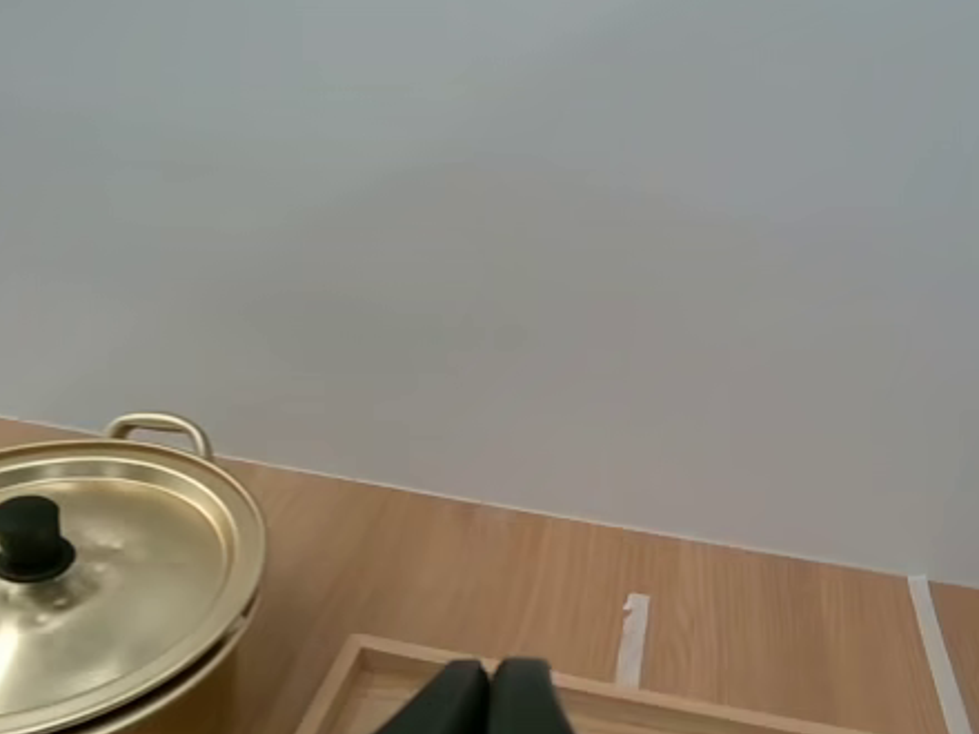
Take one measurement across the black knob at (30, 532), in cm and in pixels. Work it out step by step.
Physical size ≈ 3.2 cm
Opposite edges: (26, 498), (37, 581)
Apparent size = sqrt((37 - 26)^2 + (581 - 498)^2) = 84 px
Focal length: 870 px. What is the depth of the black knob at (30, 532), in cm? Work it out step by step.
Distance from the camera = focal length * physical size / apparent size = 870 * 3.2 / 84 = 33.1 cm
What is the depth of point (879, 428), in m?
0.473
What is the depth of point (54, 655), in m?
0.304
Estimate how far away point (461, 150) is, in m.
0.426
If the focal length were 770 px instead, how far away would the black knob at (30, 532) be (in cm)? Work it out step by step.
Distance from the camera = focal length * physical size / apparent size = 770 * 3.2 / 84 = 29.3 cm
